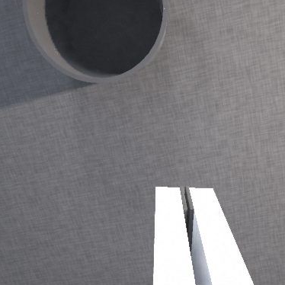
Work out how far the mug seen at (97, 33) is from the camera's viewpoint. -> 276 millimetres
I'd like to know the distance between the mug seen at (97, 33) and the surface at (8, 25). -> 82 millimetres
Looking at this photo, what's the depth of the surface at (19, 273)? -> 351 millimetres
